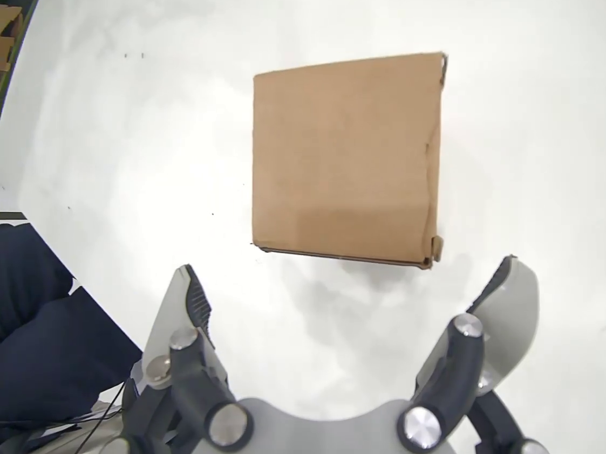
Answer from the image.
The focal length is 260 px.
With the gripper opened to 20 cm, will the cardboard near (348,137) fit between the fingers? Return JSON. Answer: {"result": true}
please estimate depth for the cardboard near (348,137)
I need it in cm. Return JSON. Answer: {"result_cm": 10.5}
